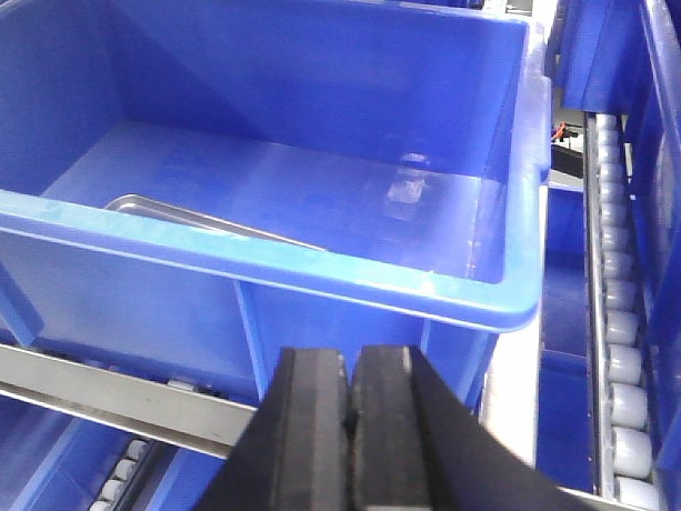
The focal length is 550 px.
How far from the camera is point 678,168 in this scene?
339mm

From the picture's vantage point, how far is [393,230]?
0.525m

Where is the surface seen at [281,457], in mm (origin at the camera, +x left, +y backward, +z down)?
(9, -83, 30)

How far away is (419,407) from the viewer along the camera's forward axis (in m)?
0.095

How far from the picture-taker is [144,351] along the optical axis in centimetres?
39.0

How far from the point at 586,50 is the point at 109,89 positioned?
54.0cm

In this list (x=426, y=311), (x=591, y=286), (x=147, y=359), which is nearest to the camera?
(x=426, y=311)

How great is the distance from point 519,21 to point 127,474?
79.5 centimetres

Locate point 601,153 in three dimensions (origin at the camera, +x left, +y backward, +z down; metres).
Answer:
(-0.294, -0.618, -0.115)

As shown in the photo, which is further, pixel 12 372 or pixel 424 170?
pixel 424 170

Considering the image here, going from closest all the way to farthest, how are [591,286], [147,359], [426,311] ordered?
1. [426,311]
2. [147,359]
3. [591,286]

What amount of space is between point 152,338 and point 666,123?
0.379 m

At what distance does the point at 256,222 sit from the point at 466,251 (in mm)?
202

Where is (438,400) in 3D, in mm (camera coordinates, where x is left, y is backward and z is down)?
(-17, -95, 25)

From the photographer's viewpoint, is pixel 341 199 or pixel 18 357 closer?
pixel 18 357

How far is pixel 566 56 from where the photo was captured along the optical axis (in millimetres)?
641

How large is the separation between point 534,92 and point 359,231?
0.207 m

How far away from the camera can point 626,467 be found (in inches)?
14.66

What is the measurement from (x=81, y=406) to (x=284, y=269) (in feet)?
0.969

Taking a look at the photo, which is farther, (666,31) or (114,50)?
(114,50)

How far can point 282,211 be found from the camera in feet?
1.789

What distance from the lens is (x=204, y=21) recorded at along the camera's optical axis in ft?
1.781

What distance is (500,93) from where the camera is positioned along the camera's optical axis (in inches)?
19.88
